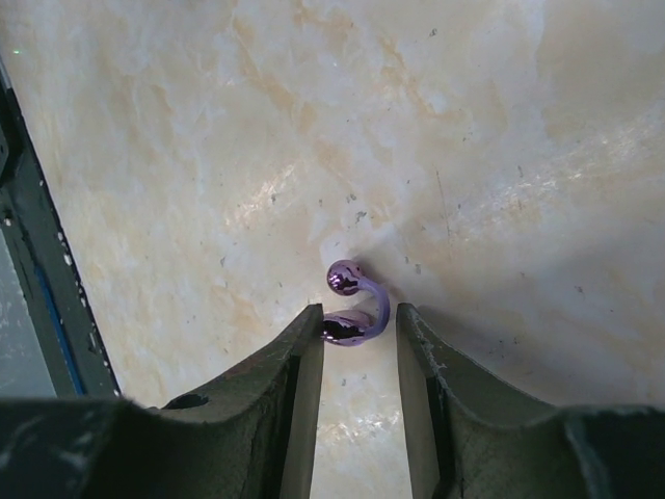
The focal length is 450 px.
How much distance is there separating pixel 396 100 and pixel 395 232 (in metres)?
0.042

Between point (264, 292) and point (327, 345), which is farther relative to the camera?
point (264, 292)

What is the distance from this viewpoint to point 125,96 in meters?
0.254

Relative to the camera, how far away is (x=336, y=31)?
0.492 feet

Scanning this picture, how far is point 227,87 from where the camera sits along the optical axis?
19.4 centimetres

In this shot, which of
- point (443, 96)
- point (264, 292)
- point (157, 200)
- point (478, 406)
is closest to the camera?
point (478, 406)

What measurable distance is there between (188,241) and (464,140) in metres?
0.159

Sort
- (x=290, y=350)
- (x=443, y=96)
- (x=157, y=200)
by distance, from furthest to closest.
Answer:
1. (x=157, y=200)
2. (x=443, y=96)
3. (x=290, y=350)

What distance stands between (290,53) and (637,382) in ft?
0.497

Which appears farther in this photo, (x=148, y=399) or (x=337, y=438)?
(x=148, y=399)

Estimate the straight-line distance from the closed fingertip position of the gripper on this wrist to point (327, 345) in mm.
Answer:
37

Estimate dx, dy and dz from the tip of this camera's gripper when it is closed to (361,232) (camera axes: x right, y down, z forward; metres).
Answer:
(0.001, -0.027, 0.009)

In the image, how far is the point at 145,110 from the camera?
242 millimetres

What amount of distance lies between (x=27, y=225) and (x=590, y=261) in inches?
16.92

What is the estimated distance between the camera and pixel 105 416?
0.034 m

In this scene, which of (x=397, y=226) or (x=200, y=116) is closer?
(x=397, y=226)

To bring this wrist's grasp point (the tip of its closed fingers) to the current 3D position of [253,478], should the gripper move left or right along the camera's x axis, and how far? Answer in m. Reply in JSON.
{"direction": "left", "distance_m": 0.020}

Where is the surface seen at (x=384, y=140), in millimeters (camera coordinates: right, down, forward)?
(17, -35, 144)

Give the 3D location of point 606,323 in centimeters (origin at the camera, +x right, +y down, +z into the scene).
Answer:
(7.0, 1.9, 10.8)

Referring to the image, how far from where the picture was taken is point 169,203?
0.242m

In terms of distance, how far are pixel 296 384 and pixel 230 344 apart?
0.149 m

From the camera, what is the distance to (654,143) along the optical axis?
0.095 m

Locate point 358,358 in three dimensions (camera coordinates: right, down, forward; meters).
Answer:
(0.010, 0.041, 0.169)

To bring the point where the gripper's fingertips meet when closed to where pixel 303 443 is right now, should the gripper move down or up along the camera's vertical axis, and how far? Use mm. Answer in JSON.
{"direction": "down", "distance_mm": 21}

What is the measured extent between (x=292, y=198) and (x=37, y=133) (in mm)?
277

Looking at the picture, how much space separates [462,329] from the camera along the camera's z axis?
0.136 metres

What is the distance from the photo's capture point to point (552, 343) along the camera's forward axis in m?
0.118
